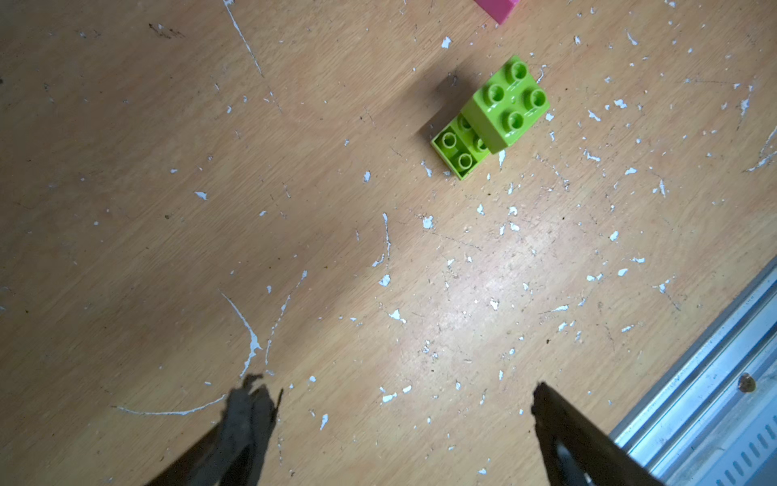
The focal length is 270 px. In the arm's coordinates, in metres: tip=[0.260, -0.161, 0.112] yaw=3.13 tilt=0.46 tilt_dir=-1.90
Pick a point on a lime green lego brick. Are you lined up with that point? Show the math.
Lime green lego brick: at (506, 107)
Going straight down, the gripper lands at: (376, 315)
Offset right in the image: about 0.064 m
Offset up in the image: about 0.117 m
Image right, in the arm's axes = (cos(yaw), sin(yaw)) = (cos(3.13), sin(3.13)) = (-1.000, 0.012)
Image up, in the arm's axes = (-sin(yaw), cos(yaw)) = (-0.012, -1.000)
Move = offset right * image right + offset up * image up = 0.064 * (-1.000, 0.012) + 0.117 * (-0.012, -1.000) = (-0.065, -0.116) m
Goal = tip + move = (0.260, -0.161) + (-0.065, -0.116) = (0.195, -0.277) m
Length of the move = sqrt((-0.065)^2 + (-0.116)^2) = 0.133 m
Lined up (within 0.02 m)? 0.133 >= 0.02, so no
